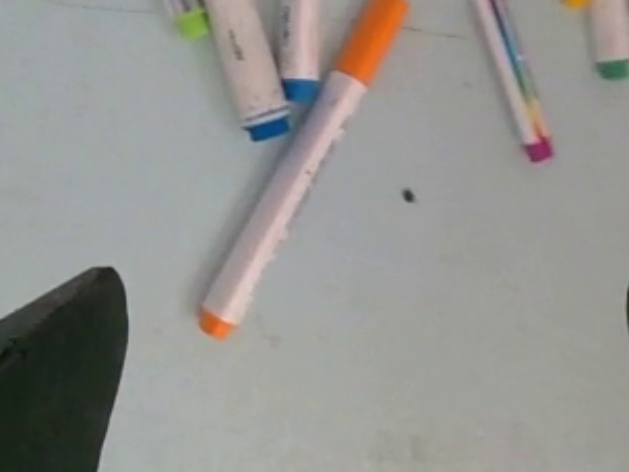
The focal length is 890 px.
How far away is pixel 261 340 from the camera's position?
29.7 centimetres

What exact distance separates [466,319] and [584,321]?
4.6cm

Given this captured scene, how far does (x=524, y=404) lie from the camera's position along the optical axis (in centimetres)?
31.9

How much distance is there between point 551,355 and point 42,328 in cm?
23.7

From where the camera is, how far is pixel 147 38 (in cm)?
27.6

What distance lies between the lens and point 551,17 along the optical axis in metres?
0.299

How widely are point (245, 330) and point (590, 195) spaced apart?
130 mm

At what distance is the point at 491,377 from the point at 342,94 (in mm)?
115

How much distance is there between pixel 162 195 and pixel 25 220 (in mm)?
41

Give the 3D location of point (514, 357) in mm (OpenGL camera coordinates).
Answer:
(72, -43, -315)

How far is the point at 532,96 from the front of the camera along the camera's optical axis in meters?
0.293

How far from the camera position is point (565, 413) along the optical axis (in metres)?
0.323

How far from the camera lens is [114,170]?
0.280 meters

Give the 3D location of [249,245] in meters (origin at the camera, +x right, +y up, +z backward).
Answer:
(-0.020, -0.003, -0.286)

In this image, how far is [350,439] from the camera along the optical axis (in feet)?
1.013

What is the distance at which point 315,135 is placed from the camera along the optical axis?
0.284 m

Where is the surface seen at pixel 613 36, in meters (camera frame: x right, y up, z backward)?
(0.103, 0.069, -0.294)

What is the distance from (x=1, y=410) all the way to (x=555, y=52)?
0.245 meters
